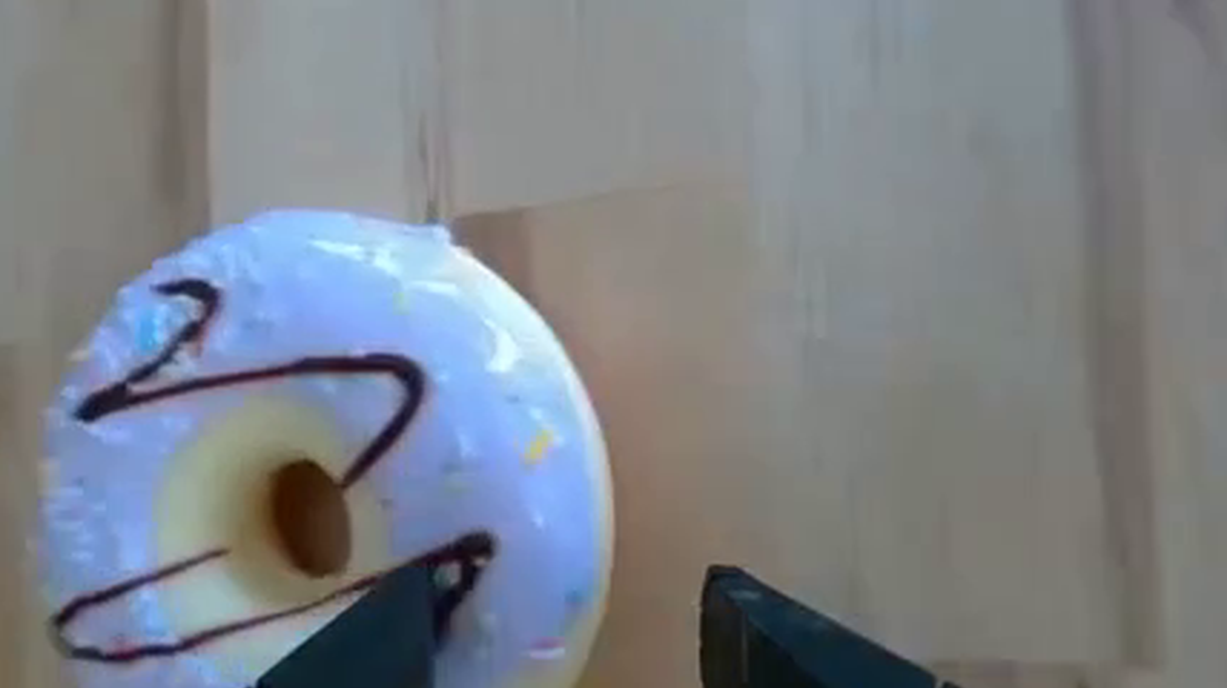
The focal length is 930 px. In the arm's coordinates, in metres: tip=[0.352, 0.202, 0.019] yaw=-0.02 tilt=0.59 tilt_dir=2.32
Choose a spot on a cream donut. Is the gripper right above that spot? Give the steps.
Cream donut: pixel (322, 428)
Spot straight below the gripper: (573, 604)
Error right in the image ≈ -0.028 m
Error up in the image ≈ 0.020 m
Image right, in the arm's axes = (cos(yaw), sin(yaw)) = (cos(-0.02), sin(-0.02)) = (1.000, -0.020)
Image up, in the arm's axes = (-sin(yaw), cos(yaw)) = (0.020, 1.000)
Move = error right × image right + error up × image up = -0.028 × (1.000, -0.020) + 0.020 × (0.020, 1.000) = (-0.028, 0.021) m
Goal = tip + move = (0.352, 0.202) + (-0.028, 0.021) = (0.324, 0.223) m
Distance to move = √((-0.028)² + 0.021²) = 0.035 m
Lined up (within 0.02 m)? 0.035 ≥ 0.02, so no
